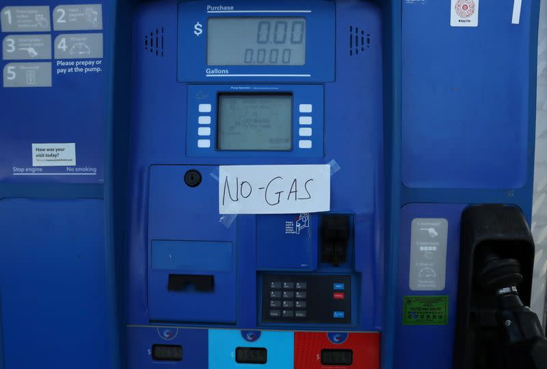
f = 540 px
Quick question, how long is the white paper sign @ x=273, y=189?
0.209 meters
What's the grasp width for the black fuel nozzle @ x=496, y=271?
0.090 meters
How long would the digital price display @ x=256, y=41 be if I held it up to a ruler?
0.191 meters
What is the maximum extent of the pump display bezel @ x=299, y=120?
0.260 meters
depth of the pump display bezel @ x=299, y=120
1.037 meters
